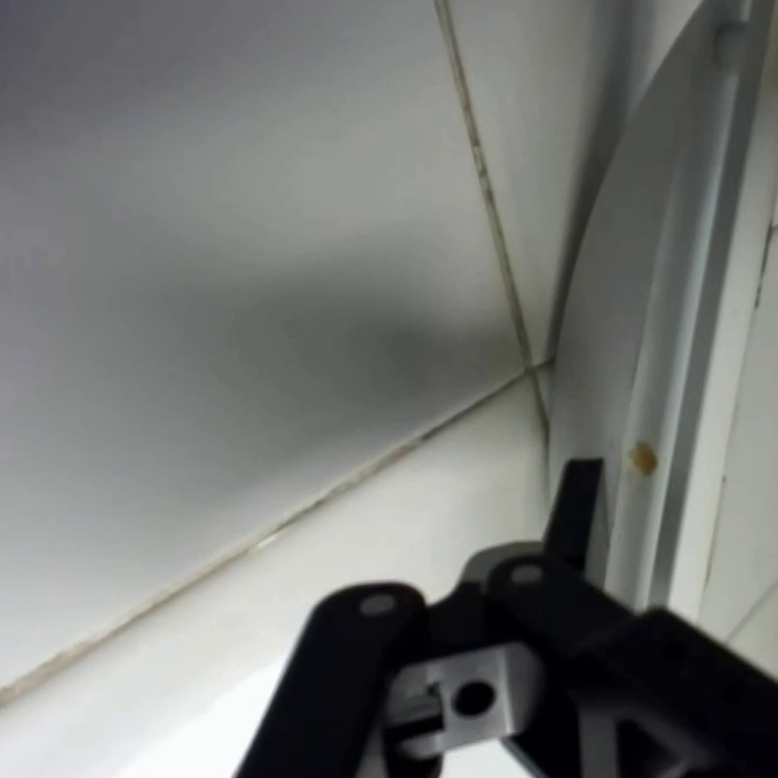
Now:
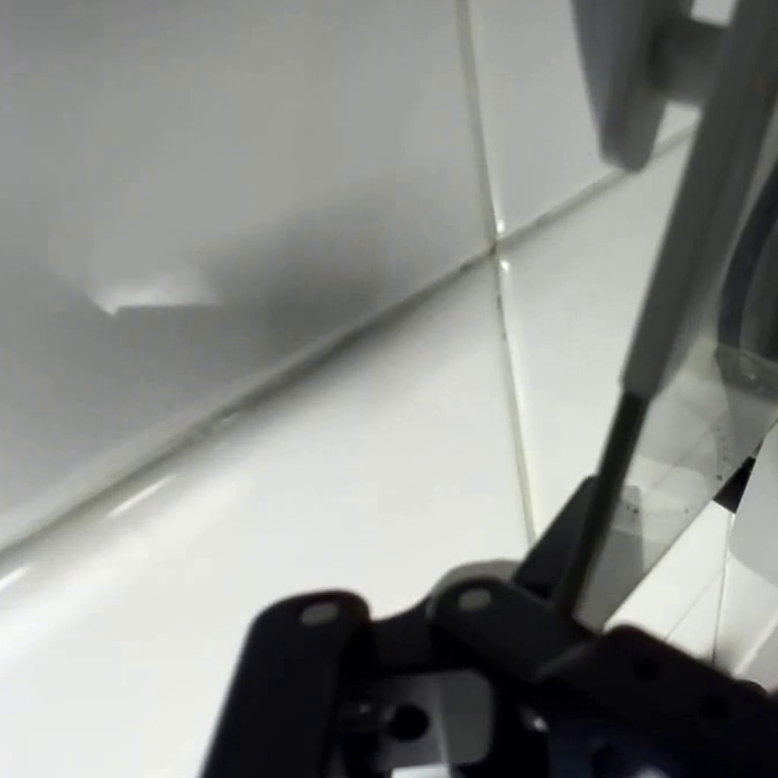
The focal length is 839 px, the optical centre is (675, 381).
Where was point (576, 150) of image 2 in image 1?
hidden
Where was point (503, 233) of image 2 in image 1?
hidden
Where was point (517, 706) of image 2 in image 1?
on the gripper
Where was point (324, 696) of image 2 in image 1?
on the gripper
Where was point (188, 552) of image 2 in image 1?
out of view
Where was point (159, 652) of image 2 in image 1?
out of view
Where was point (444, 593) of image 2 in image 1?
on the gripper
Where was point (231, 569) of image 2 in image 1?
out of view
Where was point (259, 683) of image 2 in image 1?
on the gripper
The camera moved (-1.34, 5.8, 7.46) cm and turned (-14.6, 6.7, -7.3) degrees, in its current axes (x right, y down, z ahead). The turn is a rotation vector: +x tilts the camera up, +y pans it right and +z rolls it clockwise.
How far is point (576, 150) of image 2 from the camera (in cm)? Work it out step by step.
Match in image 1: hidden, so can't triangulate
Depth ~ 16.5 cm
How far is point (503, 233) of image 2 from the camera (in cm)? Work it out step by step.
Match in image 1: hidden, so can't triangulate
Depth ~ 15.8 cm
